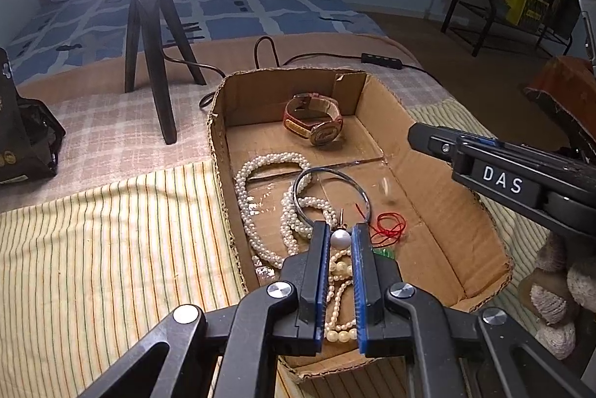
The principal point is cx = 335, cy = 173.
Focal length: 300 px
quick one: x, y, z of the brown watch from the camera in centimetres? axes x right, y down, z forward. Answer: (-1.8, -2.2, 29.4)
